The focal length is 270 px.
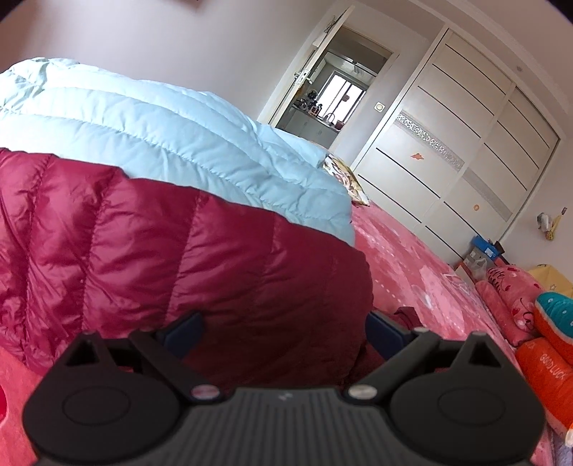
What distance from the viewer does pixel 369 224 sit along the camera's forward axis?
0.857 meters

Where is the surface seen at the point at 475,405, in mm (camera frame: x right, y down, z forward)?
(47, 38, 46)

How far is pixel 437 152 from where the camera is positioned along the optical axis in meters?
1.986

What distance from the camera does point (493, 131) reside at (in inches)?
67.44

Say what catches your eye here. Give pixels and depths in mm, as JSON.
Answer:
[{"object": "light blue quilt", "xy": [161, 125], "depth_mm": 161}, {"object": "open doorway", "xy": [330, 93], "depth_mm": 2763}, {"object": "dark red quilted puffer jacket", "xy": [178, 251], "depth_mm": 135}, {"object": "white wardrobe", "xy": [447, 143], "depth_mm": 1926}]

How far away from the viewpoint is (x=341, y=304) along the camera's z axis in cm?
18.9

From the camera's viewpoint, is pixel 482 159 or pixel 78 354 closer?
pixel 78 354

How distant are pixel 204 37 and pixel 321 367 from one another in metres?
1.889

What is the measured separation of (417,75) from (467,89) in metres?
0.505

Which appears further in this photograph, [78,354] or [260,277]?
[260,277]

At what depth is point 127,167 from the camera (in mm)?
132

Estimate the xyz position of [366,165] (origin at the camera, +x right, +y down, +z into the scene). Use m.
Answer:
(0.727, -0.774, 2.252)

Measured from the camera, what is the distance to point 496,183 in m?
1.853

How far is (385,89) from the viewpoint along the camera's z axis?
7.403 ft

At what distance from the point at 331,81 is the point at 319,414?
340.4 cm

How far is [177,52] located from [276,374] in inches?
69.06

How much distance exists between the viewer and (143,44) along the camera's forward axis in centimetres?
93.5
